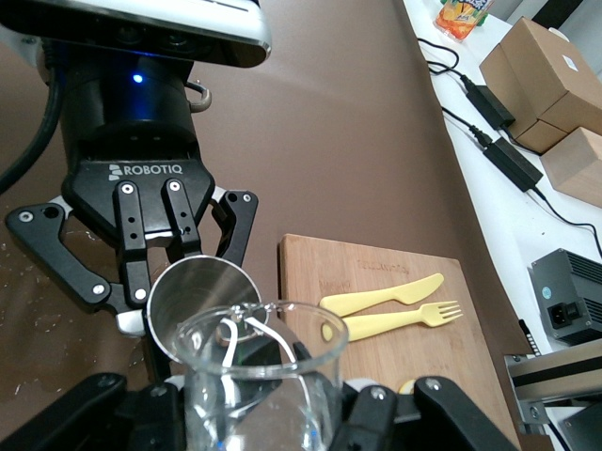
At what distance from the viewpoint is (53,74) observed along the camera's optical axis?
181mm

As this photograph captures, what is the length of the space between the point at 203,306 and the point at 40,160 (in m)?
0.269

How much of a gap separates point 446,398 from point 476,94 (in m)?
0.825

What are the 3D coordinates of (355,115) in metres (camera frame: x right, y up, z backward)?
(0.082, 0.178, -0.579)

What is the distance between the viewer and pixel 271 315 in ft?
0.497

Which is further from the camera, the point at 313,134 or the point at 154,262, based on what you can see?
the point at 313,134

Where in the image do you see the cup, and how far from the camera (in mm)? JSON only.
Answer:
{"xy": [202, 297], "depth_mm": 187}

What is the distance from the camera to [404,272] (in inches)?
16.47

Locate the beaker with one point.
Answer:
[259, 375]

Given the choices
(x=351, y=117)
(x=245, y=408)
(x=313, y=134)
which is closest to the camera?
(x=245, y=408)

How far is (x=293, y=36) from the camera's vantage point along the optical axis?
2.080 ft

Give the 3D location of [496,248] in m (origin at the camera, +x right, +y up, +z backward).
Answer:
(0.288, -0.032, -0.541)

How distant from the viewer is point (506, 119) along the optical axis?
745 millimetres

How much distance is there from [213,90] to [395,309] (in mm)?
360

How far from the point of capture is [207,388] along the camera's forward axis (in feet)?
0.341

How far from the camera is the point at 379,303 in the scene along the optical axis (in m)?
0.377

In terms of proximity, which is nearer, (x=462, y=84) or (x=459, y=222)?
(x=459, y=222)

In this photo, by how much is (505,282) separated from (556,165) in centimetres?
37.8

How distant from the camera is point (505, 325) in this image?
0.457 meters
